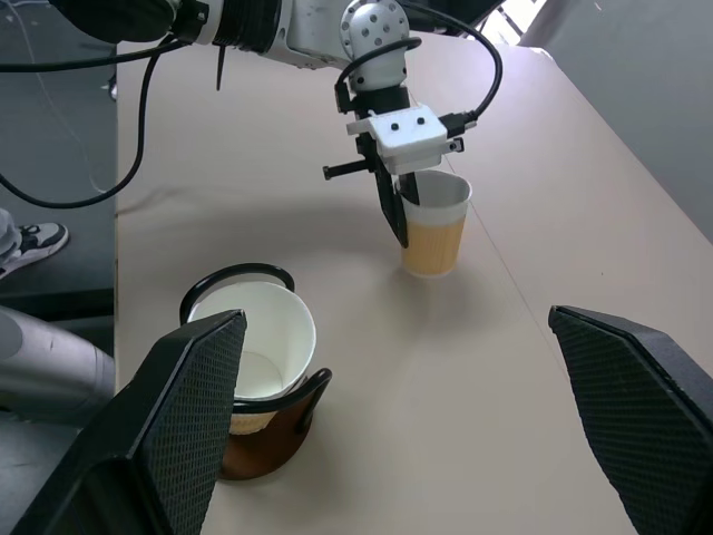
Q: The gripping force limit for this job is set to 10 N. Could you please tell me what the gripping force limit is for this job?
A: The gripping force limit is 10 N.
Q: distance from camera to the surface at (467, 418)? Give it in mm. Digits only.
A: 386
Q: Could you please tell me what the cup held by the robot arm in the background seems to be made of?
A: It seems to be made of paper.
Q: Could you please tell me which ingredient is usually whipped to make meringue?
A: Egg whites, usually with sugar
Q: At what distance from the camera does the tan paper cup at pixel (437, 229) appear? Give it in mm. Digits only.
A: 398
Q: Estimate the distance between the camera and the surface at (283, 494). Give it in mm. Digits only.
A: 313
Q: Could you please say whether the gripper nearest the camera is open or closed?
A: The gripper nearest the camera is open, with its two fingers spread wide apart.
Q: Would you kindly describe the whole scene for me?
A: A robot arm reaches over a pale tabletop and holds a white and tan cup near its far side. Closer to the camera, another cup sits in a brown holder with black trim, between two dark gripper fingers. Part of a person's shoe and a metallic cylindrical object can be seen at the left.
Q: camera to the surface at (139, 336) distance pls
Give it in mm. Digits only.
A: 345
